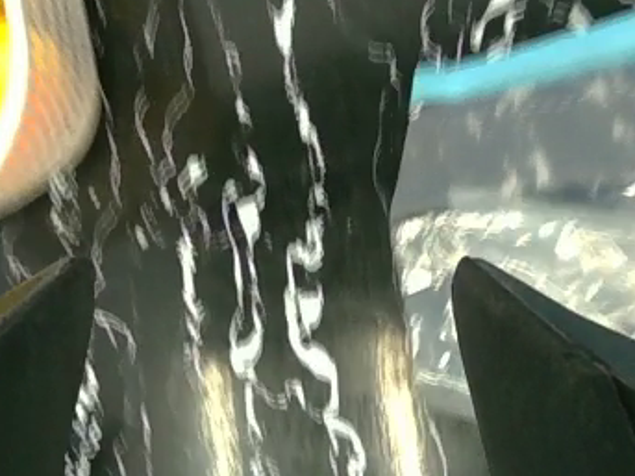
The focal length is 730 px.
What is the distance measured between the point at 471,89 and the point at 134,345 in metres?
0.275

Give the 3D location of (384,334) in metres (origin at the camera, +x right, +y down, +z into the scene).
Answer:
(0.032, 0.047, 0.367)

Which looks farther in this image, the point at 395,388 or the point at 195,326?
the point at 195,326

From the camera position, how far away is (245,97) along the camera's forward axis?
0.411 metres

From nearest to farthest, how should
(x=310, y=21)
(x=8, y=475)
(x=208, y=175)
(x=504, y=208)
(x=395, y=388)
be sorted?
(x=8, y=475) → (x=504, y=208) → (x=395, y=388) → (x=310, y=21) → (x=208, y=175)

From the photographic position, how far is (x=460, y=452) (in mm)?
348

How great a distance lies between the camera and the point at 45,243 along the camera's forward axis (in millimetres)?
483

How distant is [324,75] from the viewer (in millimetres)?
388

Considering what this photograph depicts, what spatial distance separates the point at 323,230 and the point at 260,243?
0.130 feet

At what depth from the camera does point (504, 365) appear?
121 millimetres

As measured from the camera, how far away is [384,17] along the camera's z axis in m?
0.372

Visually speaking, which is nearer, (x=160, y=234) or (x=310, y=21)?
(x=310, y=21)

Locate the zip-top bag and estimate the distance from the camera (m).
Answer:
[606,173], 0.232 m

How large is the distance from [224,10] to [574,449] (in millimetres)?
375

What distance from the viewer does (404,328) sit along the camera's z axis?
0.362m

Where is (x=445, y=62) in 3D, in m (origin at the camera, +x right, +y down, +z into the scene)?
(0.063, -0.087, 0.356)

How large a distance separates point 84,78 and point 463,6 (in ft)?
0.766

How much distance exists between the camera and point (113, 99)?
1.508 feet
